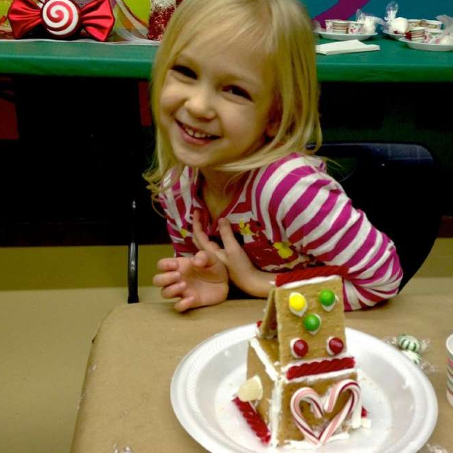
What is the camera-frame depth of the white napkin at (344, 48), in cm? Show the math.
Opposite edges: (315, 50), (378, 45)
Actual size parallel to the image plane ≈ 23.8 cm
Size in pixels = √((378 − 315)² + (50 − 45)²) = 63 px
Focal length ≈ 600 px
Distance from the camera = focal length × actual size / size in pixels = 600 × 23.8 / 63 = 226.7 cm
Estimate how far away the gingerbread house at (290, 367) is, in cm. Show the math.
Opposite edges: (308, 268), (308, 444)
Actual size parallel to the image plane ≈ 20.2 cm
Size in pixels = 444 − 268 = 176 px
Distance from the camera = focal length × actual size / size in pixels = 600 × 20.2 / 176 = 68.9 cm
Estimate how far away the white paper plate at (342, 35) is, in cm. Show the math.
Opposite edges: (317, 33), (370, 38)
Actual size parallel to the image plane ≈ 22.2 cm
Size in pixels = √((370 − 317)² + (38 − 33)²) = 53 px
Distance from the camera = focal length × actual size / size in pixels = 600 × 22.2 / 53 = 251.3 cm
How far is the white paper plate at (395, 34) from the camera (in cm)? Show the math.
Opposite edges: (382, 32), (405, 37)
Actual size parallel to the image plane ≈ 10.1 cm
Size in pixels = √((405 − 382)² + (37 − 32)²) = 24 px
Distance from the camera = focal length × actual size / size in pixels = 600 × 10.1 / 24 = 252.5 cm
